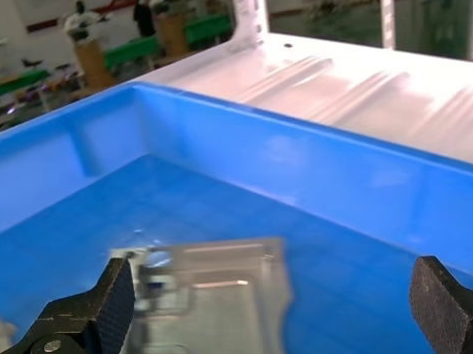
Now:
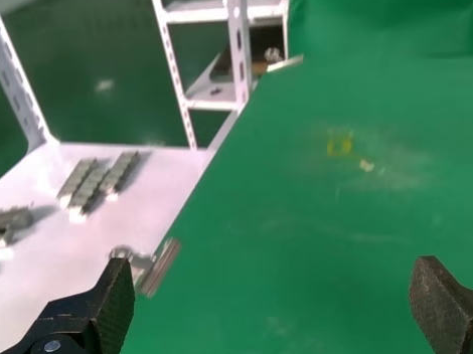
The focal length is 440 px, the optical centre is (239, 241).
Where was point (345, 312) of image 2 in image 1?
out of view
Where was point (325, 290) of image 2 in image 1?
out of view
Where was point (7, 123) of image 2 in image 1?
hidden
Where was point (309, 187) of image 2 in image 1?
out of view
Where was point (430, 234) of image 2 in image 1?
out of view
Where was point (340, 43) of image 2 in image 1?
out of view
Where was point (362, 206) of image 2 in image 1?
out of view
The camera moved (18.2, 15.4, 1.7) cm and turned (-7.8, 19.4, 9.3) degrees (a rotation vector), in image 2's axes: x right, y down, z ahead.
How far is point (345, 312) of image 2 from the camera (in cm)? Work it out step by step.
In image 1: out of view, so can't triangulate
Depth by eye ≈ 36.8 cm
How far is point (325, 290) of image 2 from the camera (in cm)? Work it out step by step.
In image 1: out of view, so can't triangulate
Depth by eye ≈ 38.8 cm
